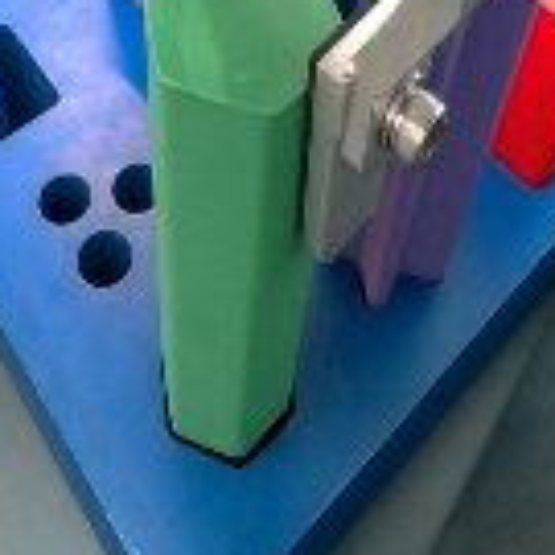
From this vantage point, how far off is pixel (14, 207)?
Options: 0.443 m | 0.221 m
0.221 m
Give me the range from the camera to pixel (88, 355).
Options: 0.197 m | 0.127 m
0.197 m
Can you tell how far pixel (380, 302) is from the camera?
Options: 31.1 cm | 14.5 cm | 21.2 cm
21.2 cm
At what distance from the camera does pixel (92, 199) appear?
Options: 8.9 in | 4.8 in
8.9 in
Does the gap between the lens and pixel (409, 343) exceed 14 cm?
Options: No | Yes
Yes
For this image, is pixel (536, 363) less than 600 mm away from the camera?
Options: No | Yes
Yes
